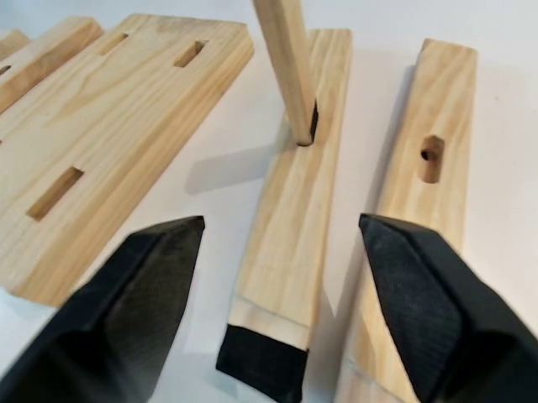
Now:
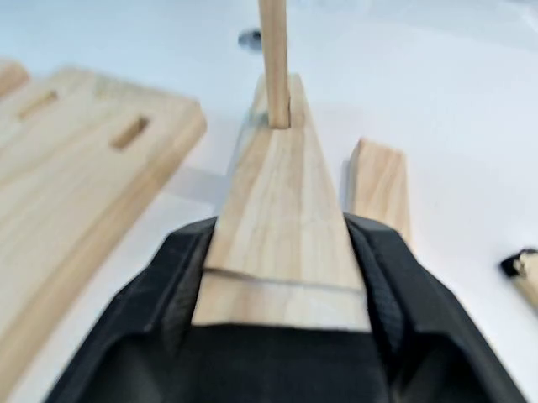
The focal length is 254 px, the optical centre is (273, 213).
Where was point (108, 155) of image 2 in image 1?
[172, 72]
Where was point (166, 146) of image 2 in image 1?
[220, 63]
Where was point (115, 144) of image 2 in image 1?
[177, 64]
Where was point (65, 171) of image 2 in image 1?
[139, 88]
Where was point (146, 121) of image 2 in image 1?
[201, 45]
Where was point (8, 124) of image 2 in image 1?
[92, 60]
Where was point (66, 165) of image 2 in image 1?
[140, 84]
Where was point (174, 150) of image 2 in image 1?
[227, 68]
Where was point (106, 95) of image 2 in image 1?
[167, 29]
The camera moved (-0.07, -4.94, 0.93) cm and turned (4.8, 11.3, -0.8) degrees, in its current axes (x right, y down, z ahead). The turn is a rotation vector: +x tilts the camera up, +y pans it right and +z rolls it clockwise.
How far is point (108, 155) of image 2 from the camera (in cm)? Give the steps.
In image 1: (172, 72)
Lens distortion: small
Corrected for the turn = (172, 72) rotated by (-4.8, -11.3, 0.8) degrees = (117, 84)
Parallax in y = 84 − 155 = -71 px
Pixels from centre = 84 − 213 = -129 px
Depth = (focal length × move down − pixels from centre × move ahead) ÷ parallax = (254 × (-4.94) − (-129) × 0.93) ÷ (-71) = (-1254.76 − (-119.97)) ÷ (-71) = -1134.79 ÷ (-71) = 16.0 cm
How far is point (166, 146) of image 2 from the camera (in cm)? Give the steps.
In image 1: (220, 63)
Lens distortion: small
Corrected for the turn = (220, 63) rotated by (-4.8, -11.3, 0.8) degrees = (171, 81)
Parallax in y = 81 − 146 = -65 px
Pixels from centre = 81 − 213 = -132 px
Depth = (focal length × move down − pixels from centre × move ahead) ÷ parallax = (254 × (-4.94) − (-132) × 0.93) ÷ (-65) = (-1254.76 − (-122.76)) ÷ (-65) = -1132 ÷ (-65) = 17.4 cm
